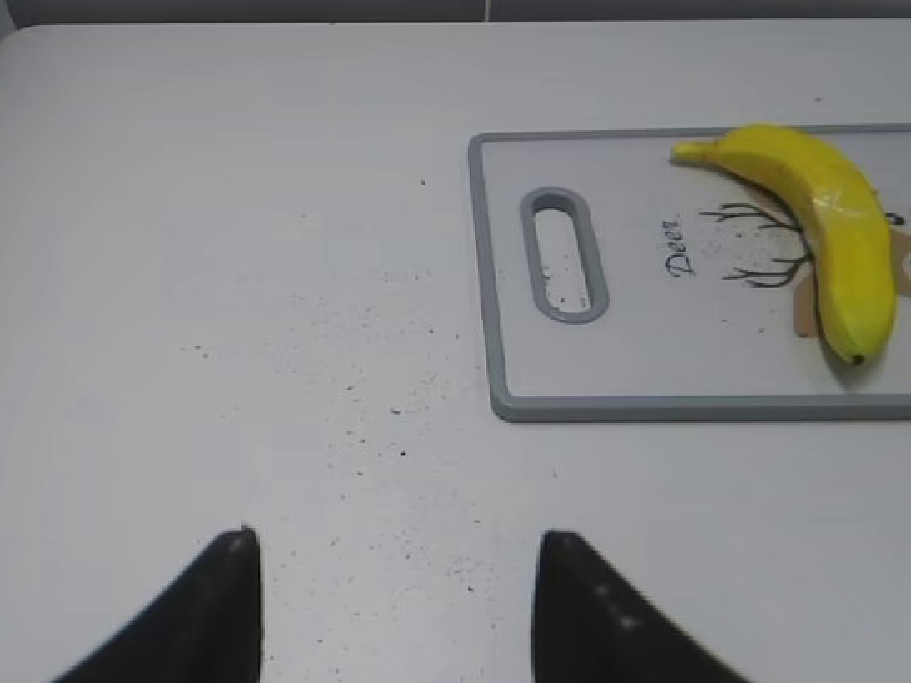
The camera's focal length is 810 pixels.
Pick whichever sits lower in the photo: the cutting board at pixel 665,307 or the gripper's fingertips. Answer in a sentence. The gripper's fingertips are lower in the photo.
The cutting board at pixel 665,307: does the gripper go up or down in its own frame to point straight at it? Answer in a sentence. You'd move down.
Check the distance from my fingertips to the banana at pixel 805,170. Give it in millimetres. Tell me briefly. Around 441 mm to the banana at pixel 805,170.
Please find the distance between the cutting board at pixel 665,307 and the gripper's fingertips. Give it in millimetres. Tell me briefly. Around 361 mm, I'd say.
